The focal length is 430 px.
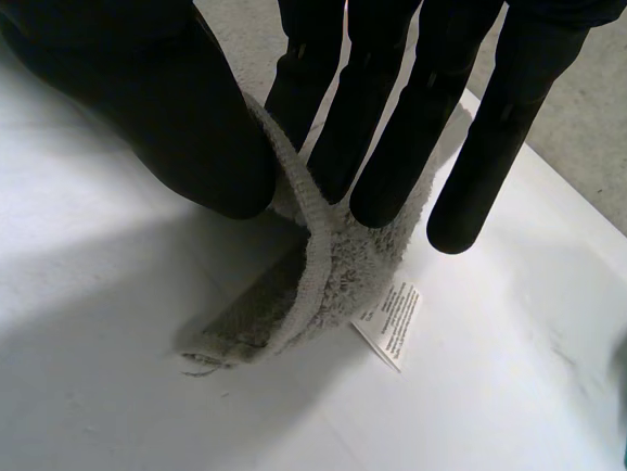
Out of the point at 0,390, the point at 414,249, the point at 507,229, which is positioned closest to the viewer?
the point at 0,390

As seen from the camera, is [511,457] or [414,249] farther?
[414,249]

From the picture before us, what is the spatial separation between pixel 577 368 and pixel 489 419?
101mm

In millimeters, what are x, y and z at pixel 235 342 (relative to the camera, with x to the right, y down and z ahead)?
(-25, 34, 136)

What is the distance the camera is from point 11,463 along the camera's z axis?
91 millimetres

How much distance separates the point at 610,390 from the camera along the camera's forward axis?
0.792 feet

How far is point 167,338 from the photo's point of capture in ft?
0.411

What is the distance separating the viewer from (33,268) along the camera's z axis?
11.9 centimetres

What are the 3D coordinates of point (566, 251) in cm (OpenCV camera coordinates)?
(21.7, 1.4, 36.0)

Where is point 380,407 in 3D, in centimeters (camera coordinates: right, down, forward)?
(2.3, 6.0, 14.8)

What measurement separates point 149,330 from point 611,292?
0.378 metres

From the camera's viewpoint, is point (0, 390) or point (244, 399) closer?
point (0, 390)

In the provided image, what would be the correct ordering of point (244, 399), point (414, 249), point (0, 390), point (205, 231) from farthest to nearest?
point (414, 249)
point (205, 231)
point (244, 399)
point (0, 390)

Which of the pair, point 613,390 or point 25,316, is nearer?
point 25,316

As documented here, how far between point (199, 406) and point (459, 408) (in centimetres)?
10.6

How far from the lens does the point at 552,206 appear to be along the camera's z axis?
431 mm

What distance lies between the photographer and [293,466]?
0.393 ft

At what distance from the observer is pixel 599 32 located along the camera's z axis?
0.491 meters

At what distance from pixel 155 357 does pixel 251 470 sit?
0.040m

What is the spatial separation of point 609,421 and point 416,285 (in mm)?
130

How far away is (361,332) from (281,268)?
0.132ft

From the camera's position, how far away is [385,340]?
17.1cm

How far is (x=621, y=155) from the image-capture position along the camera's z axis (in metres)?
0.511
